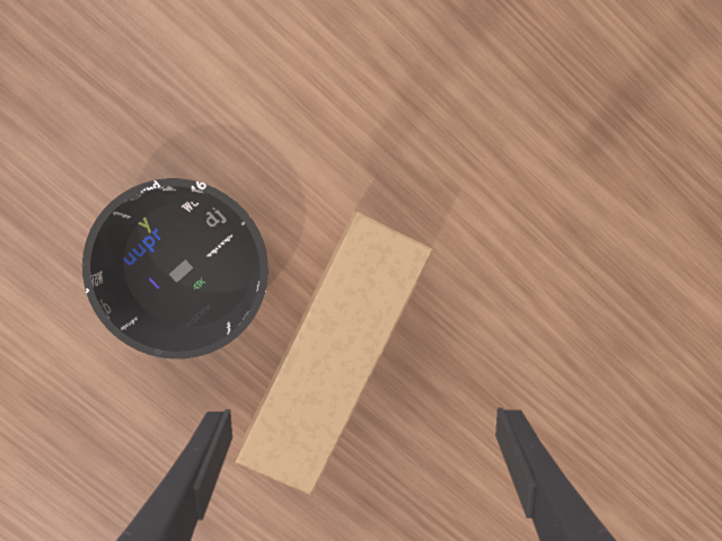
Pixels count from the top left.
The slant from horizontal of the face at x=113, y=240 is 72°.
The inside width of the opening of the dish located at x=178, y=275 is 5.3cm.
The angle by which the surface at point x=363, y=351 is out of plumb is 90°.
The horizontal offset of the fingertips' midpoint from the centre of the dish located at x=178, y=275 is 6.4cm.
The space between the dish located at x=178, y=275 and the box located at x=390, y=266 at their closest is 1.5cm.
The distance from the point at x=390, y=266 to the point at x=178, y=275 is 7.5cm.
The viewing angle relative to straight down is 7°.
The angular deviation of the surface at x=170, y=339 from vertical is 15°.
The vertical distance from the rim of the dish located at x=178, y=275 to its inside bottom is 1.8cm.
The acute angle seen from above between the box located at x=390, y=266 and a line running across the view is 64°.
